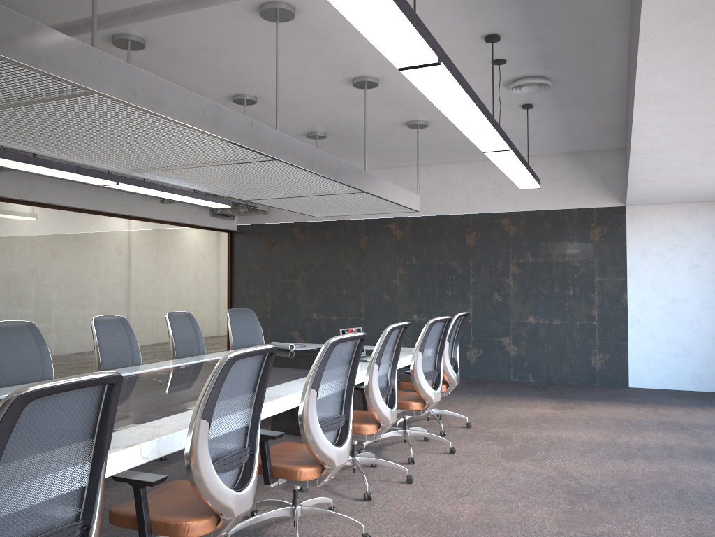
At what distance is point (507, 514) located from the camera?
3.83 m

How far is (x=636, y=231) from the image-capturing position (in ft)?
28.4

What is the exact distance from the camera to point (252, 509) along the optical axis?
3.93m

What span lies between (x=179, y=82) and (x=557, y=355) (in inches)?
251

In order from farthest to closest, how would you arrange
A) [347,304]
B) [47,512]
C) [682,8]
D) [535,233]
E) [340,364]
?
[347,304]
[535,233]
[340,364]
[682,8]
[47,512]

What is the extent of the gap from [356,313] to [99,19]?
22.6ft

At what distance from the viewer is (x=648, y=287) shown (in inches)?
338

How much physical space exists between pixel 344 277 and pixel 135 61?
18.7 feet

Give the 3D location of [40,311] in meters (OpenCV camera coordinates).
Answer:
(-3.88, 0.52, 7.56)

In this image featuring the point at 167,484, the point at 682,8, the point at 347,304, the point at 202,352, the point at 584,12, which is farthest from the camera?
the point at 347,304

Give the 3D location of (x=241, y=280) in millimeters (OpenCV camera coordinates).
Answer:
(-2088, 208, 11188)

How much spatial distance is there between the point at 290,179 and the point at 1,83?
266 centimetres

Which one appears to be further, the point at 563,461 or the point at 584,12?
the point at 563,461

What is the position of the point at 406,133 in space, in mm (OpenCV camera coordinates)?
(616, -1707, 7863)

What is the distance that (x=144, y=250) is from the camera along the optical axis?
9.24m

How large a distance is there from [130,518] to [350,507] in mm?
1729

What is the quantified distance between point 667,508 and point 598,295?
5.26m

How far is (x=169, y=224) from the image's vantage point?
31.9ft

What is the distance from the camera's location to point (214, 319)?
10.8m

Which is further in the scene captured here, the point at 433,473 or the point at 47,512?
the point at 433,473

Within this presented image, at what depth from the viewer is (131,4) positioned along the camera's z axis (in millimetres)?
4252

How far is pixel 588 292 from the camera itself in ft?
29.2

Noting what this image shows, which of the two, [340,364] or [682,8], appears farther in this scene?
[340,364]
